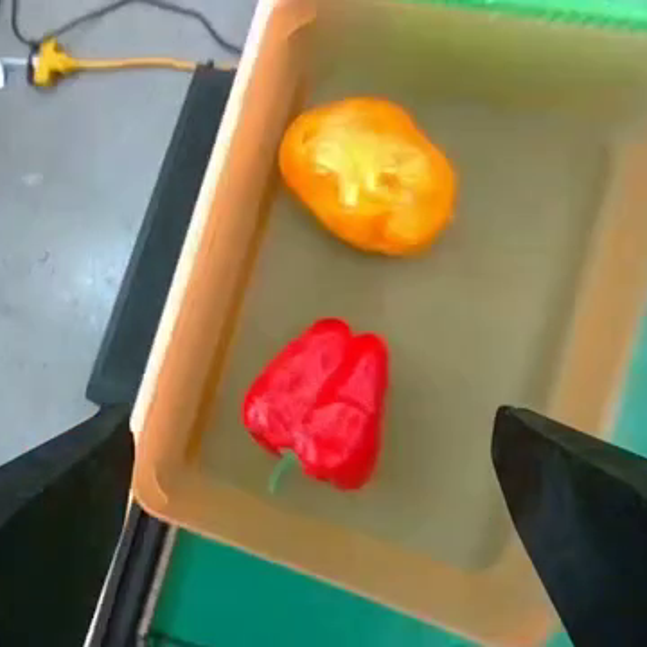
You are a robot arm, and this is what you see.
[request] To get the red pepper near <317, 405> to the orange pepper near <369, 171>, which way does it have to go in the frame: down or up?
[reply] up
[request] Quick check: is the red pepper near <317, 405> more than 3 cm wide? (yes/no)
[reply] yes
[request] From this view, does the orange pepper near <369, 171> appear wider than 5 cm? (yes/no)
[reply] yes
